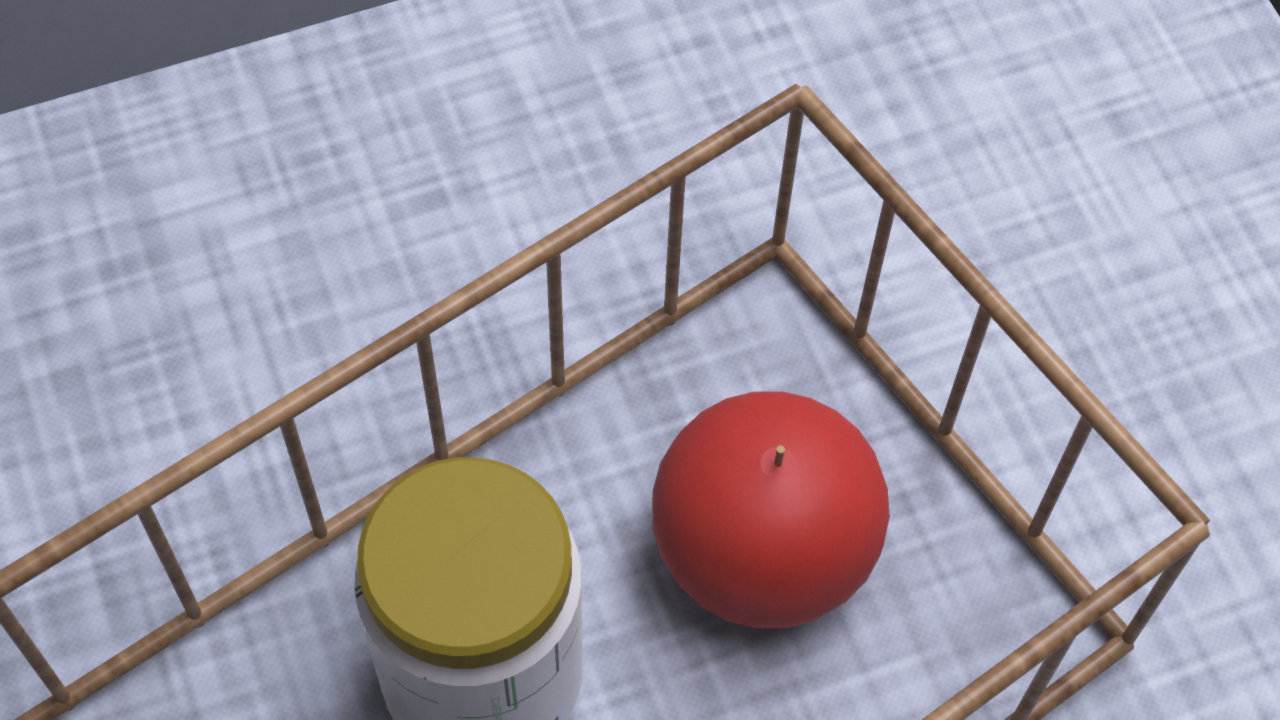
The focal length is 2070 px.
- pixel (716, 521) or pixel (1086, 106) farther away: pixel (1086, 106)
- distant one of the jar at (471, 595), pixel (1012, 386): pixel (1012, 386)
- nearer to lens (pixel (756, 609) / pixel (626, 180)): pixel (756, 609)
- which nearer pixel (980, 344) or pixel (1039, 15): pixel (980, 344)
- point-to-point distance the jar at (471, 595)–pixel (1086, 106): 13 inches
